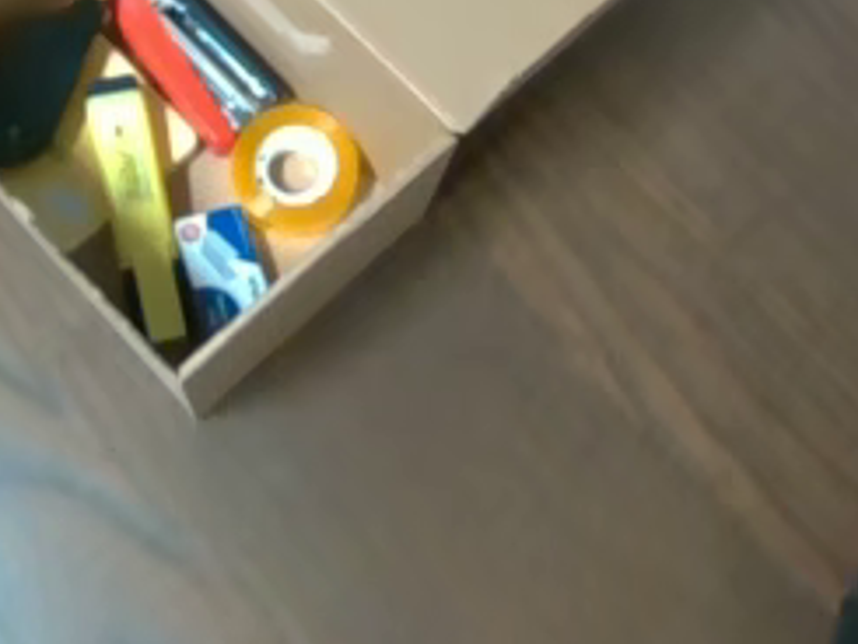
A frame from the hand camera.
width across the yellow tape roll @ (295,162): 5.4cm
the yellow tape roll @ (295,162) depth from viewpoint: 50.2cm
